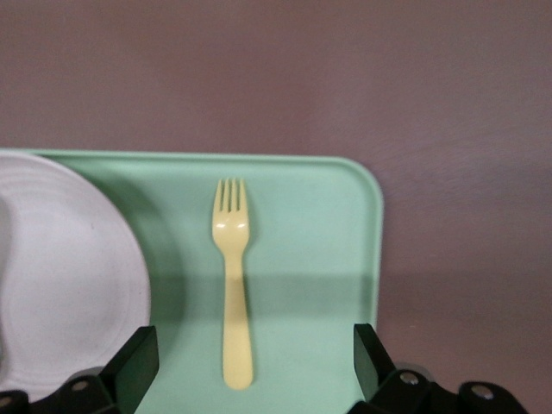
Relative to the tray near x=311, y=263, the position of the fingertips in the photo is lower.
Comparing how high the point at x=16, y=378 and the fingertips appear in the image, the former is lower.
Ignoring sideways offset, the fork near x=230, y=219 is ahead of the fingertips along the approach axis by 3 in.
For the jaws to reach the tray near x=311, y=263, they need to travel 1 in to the right, 0 in up and 3 in forward.
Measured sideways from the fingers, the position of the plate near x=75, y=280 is 6 in to the left.
